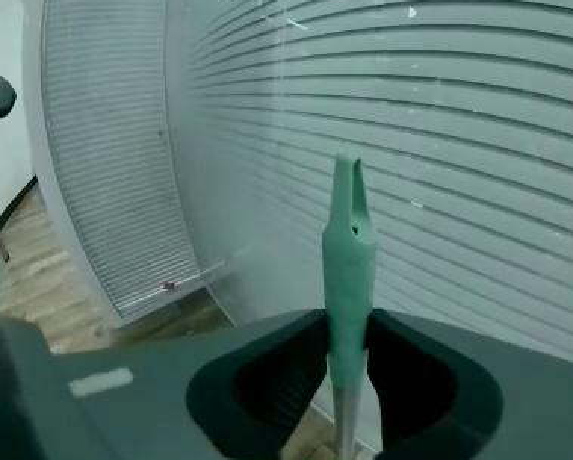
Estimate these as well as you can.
the surface at (534, 91) depth value ... 7 centimetres
depth at the broom at (346, 253) ... 9 centimetres
depth to the surface at (396, 182) ... 19 centimetres
nearer item, the surface at (440, 65) vs the surface at (259, 133) ... The surface at (440, 65)
farther item, the surface at (300, 142) vs the surface at (188, 147) ... The surface at (188, 147)
camera-to-surface at (548, 313) distance ... 11 centimetres
